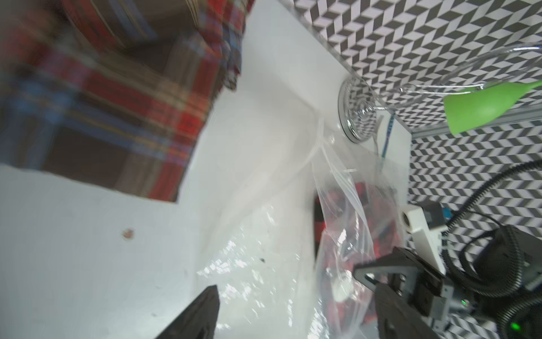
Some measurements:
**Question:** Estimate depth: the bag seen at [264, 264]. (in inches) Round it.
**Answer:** 13 in.

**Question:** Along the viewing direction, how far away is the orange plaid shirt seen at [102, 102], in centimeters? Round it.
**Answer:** 18 cm.

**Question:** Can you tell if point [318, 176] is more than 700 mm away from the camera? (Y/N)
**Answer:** N.

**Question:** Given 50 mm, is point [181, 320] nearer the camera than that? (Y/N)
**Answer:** N.

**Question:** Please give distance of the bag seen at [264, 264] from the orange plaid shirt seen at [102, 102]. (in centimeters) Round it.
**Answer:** 29 cm.

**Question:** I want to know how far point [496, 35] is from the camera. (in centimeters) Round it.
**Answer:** 36 cm.

